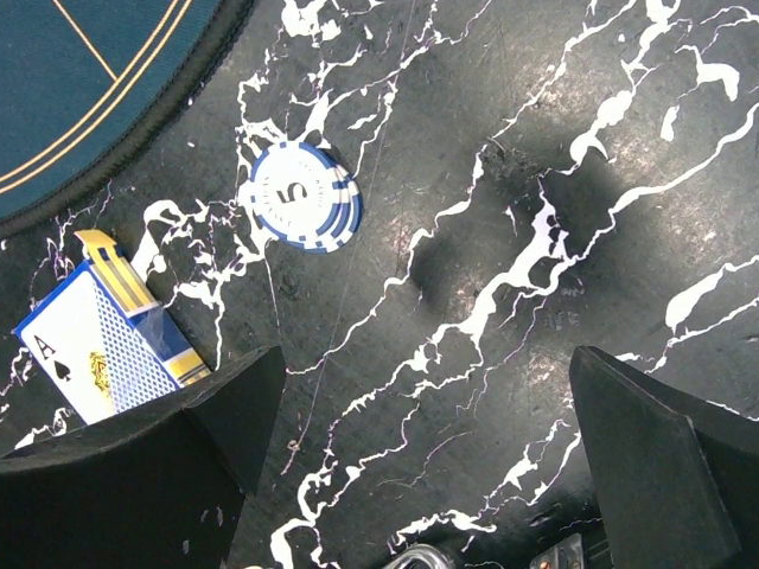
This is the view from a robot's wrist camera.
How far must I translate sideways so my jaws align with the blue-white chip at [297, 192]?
5.1 cm left or so.
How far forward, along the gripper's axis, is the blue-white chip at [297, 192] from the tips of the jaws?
8.1 cm.
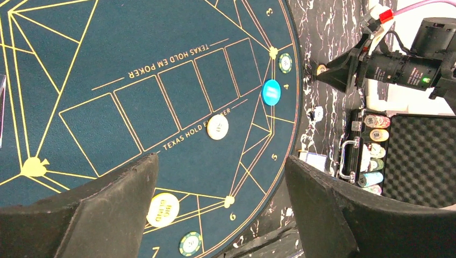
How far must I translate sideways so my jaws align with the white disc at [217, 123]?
0.8 cm left or so.
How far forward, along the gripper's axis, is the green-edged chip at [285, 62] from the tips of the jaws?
33.1 cm.
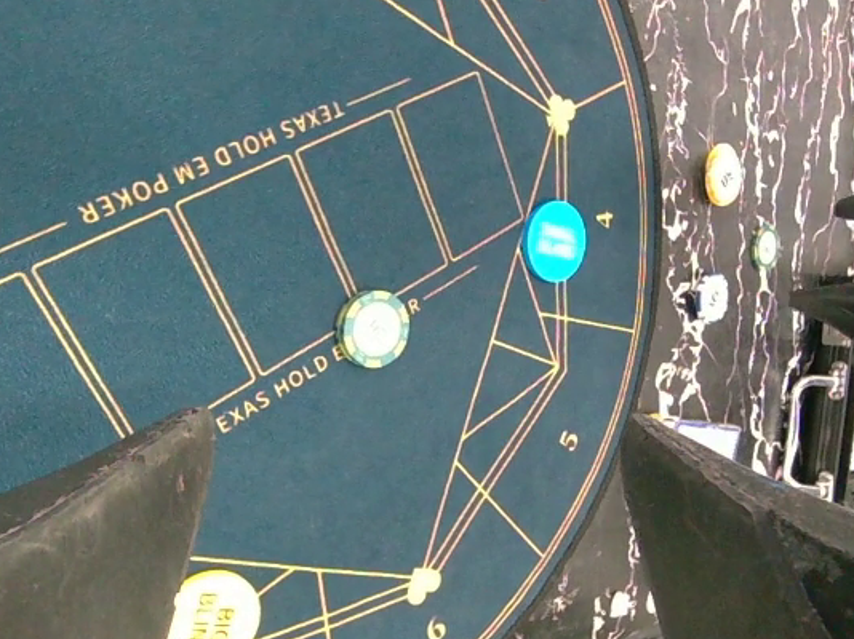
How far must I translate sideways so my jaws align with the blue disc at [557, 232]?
8.4 cm right or so.
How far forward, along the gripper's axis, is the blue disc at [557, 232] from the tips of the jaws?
24.3 cm.
